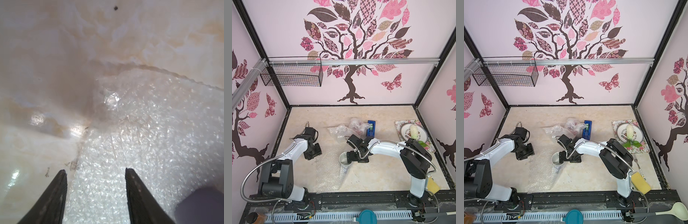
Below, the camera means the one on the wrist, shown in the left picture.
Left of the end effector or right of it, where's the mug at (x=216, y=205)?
right

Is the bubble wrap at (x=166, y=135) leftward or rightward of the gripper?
right

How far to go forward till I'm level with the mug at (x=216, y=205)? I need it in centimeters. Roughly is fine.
2

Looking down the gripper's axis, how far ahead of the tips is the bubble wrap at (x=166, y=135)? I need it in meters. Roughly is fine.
0.04

